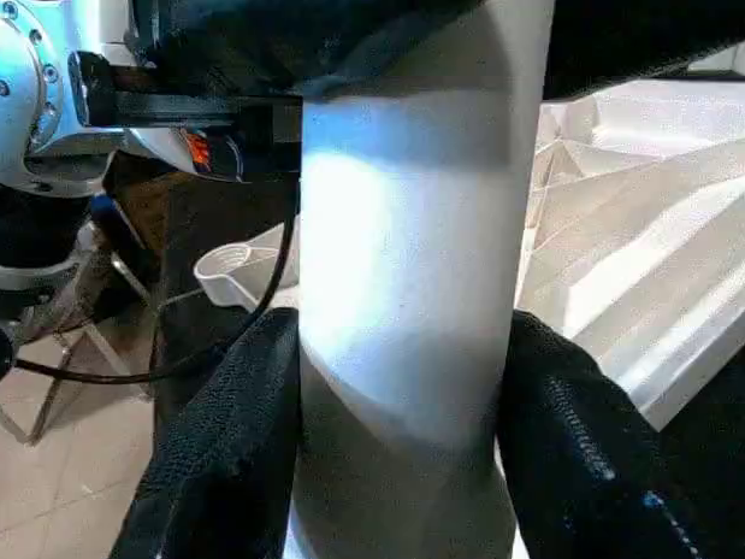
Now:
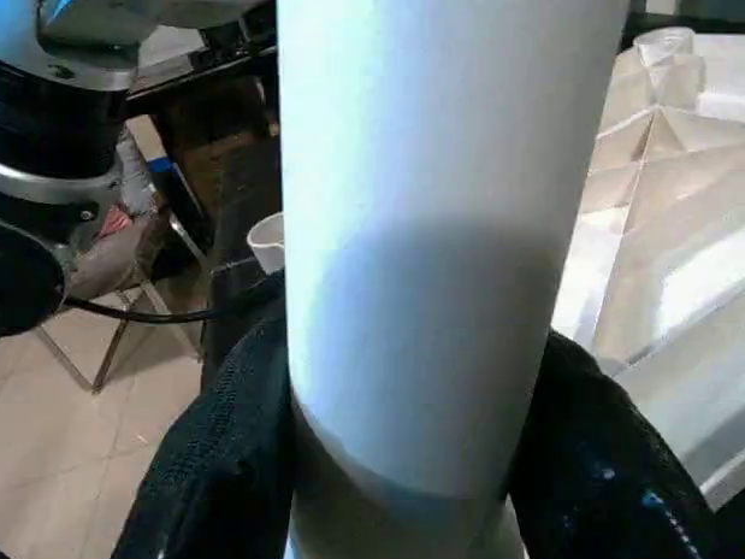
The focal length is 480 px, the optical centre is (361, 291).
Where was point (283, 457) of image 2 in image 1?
on the gripper
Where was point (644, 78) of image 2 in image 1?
[548, 114]
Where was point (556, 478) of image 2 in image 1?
on the gripper
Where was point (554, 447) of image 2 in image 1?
on the gripper
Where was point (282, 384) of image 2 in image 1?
on the gripper
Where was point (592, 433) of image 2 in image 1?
on the gripper
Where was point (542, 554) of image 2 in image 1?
on the gripper
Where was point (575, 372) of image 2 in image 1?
on the gripper
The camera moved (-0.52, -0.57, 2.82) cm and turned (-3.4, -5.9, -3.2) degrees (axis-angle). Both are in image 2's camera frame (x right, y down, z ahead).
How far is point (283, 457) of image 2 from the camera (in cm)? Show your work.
Same point in image 1: it moves with the camera, so can't triangulate
Estimated depth: about 7.3 cm
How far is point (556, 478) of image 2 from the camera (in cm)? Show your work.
Same point in image 1: it moves with the camera, so can't triangulate
Estimated depth: about 7.0 cm
